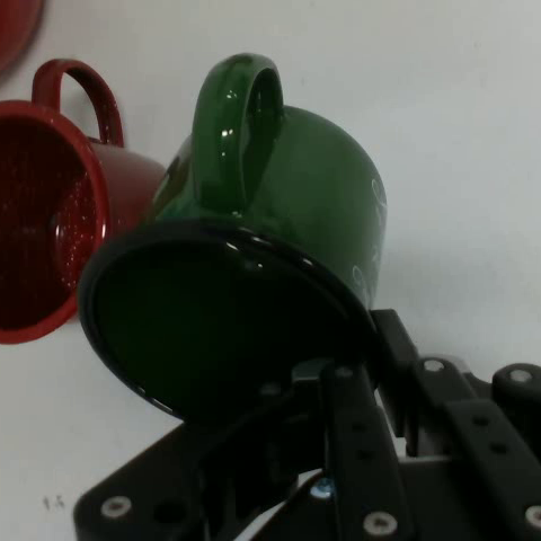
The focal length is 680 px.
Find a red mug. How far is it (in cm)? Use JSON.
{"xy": [21, 194], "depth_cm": 34.7}
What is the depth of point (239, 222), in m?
0.16
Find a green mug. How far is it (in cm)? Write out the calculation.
Position in the image: (245, 281)
Endpoints: (159, 406), (336, 127)
Size in pixels = √((336 − 159)² + (406 − 127)²) = 330 px
Physical size ≈ 10.4 cm
Distance from the camera = focal length × physical size / size in pixels = 680 × 10.4 / 330 = 21.4 cm
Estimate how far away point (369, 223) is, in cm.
20.0
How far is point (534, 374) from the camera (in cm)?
14.7
